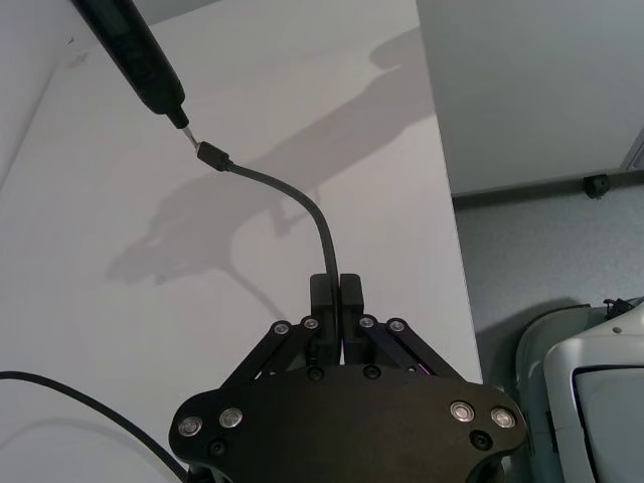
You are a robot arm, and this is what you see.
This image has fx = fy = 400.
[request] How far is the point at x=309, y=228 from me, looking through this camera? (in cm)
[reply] 33.9 centimetres
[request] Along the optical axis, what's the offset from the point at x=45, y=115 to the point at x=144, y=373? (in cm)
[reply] -26.4 centimetres
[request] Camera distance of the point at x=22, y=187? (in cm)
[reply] 47.5 centimetres
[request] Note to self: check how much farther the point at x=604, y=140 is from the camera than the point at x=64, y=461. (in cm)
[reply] 132.4 centimetres
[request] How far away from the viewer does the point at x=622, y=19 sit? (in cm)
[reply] 114.3 centimetres
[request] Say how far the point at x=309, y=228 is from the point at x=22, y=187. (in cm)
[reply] 38.1 centimetres
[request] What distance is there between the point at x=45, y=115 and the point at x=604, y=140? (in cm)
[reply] 187.3 centimetres
